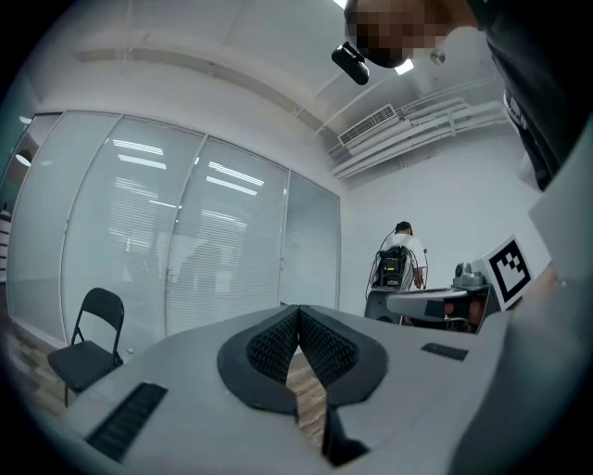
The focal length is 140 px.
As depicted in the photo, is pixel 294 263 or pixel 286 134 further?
pixel 286 134

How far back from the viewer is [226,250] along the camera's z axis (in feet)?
4.133

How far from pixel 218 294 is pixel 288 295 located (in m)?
0.785

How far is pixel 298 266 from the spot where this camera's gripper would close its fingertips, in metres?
1.657

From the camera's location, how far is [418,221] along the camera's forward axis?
1620 millimetres

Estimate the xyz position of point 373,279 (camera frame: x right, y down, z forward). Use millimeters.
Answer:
(683, 373, 1125)

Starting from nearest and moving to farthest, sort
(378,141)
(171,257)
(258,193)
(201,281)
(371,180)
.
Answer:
(171,257), (201,281), (258,193), (378,141), (371,180)

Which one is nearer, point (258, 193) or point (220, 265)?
point (220, 265)

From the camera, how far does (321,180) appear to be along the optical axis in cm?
225.6

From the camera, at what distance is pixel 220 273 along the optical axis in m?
1.195

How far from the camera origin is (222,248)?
1.240m

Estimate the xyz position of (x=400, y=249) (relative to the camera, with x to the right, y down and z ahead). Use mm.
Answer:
(866, 94, 1010)

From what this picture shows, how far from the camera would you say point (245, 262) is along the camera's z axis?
4.442 ft

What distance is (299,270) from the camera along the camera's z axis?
5.693ft

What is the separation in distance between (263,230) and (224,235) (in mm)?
421

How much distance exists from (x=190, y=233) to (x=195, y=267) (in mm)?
310

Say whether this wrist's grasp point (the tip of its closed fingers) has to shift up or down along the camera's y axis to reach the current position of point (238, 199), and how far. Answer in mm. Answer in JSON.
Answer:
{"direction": "up", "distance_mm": 456}

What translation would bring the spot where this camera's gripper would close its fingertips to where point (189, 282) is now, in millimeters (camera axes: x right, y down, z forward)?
(-954, 340, 912)

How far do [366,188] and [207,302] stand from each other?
9.392 feet

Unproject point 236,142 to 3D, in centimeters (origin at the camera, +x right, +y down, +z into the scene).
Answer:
(-71.7, -113.7, 139.8)

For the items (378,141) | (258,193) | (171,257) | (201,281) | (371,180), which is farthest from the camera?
(371,180)

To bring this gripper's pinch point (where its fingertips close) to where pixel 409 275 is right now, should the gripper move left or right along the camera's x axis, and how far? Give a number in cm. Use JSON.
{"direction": "right", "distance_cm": 93.2}

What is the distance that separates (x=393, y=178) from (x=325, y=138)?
1539mm

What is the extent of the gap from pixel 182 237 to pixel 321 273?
5.611 feet

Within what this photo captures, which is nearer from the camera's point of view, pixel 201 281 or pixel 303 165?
pixel 201 281

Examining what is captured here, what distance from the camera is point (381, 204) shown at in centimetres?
208.6

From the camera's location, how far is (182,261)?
1.005m
